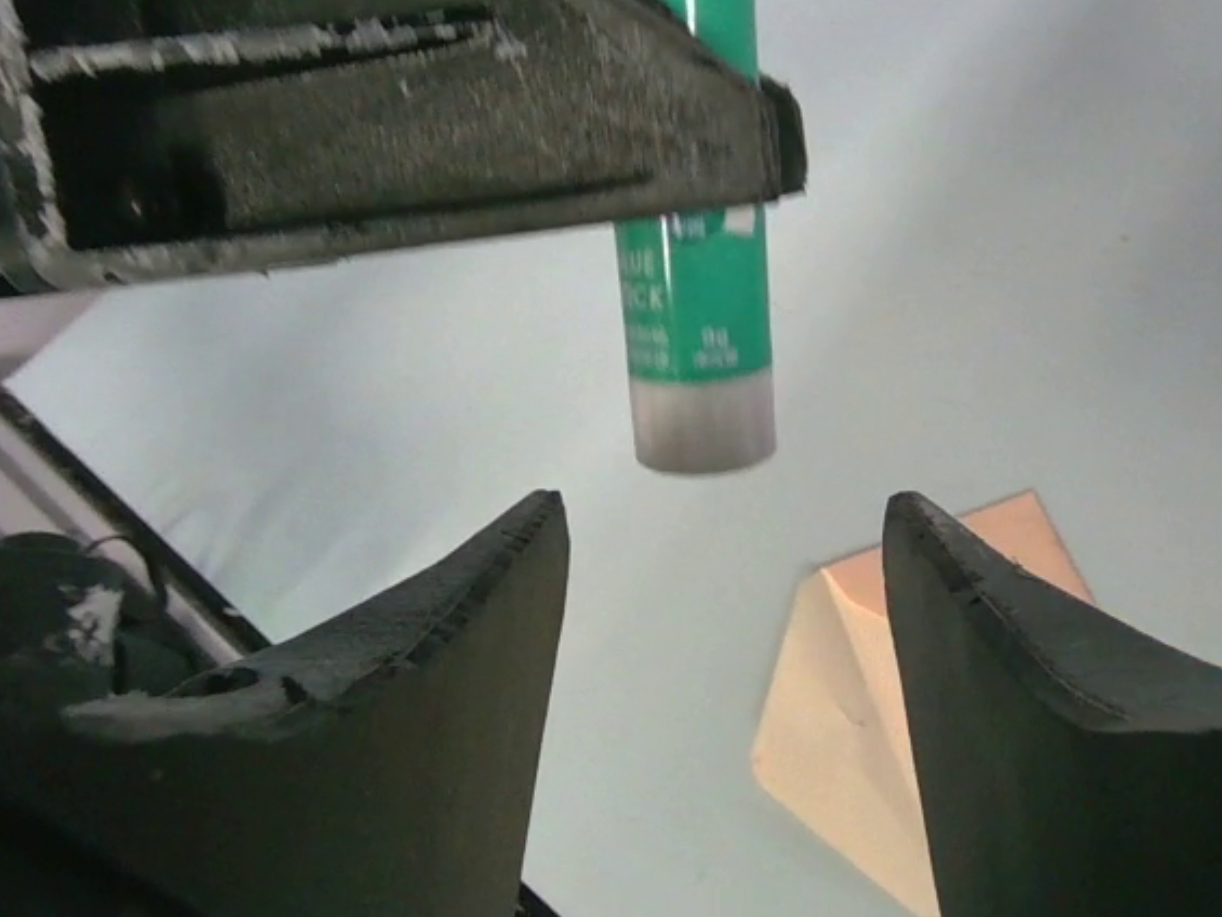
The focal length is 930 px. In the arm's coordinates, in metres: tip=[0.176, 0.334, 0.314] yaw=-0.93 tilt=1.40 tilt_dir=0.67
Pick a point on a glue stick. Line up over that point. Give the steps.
Glue stick: at (682, 401)
Where the gripper would land: (721, 513)
Error right in the picture ≈ 0.001 m
Error up in the picture ≈ 0.000 m
Picture right, in the arm's axes = (cos(yaw), sin(yaw)) = (cos(-0.93), sin(-0.93)) = (0.598, -0.802)
Picture up, in the arm's axes = (-sin(yaw), cos(yaw)) = (0.802, 0.598)
Move = error right * picture right + error up * picture up = 0.001 * (0.598, -0.802) + 0.000 * (0.802, 0.598) = (0.001, -0.001) m
Target = tip + move = (0.176, 0.334) + (0.001, -0.001) = (0.177, 0.333) m
Length of the move = sqrt(0.001^2 + (-0.001)^2) = 0.001 m
Lined up already (within 0.02 m)? 0.001 < 0.02, so yes
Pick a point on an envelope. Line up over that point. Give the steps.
Envelope: at (829, 758)
Where the gripper would land: (721, 513)
Error right in the picture ≈ -0.006 m, ignoring height (the point only appears right of the landing spot because of the viewpoint)
Error up in the picture ≈ 0.008 m, ignoring height (the point only appears below the landing spot because of the viewpoint)
Picture right, in the arm's axes = (cos(yaw), sin(yaw)) = (cos(-0.93), sin(-0.93)) = (0.598, -0.802)
Picture up, in the arm's axes = (-sin(yaw), cos(yaw)) = (0.802, 0.598)
Move = error right * picture right + error up * picture up = -0.006 * (0.598, -0.802) + 0.008 * (0.802, 0.598) = (0.003, 0.010) m
Target = tip + move = (0.176, 0.334) + (0.003, 0.010) = (0.179, 0.344) m
Length of the move = sqrt(0.003^2 + 0.010^2) = 0.010 m
Lined up already (within 0.02 m)? 0.010 < 0.02, so yes
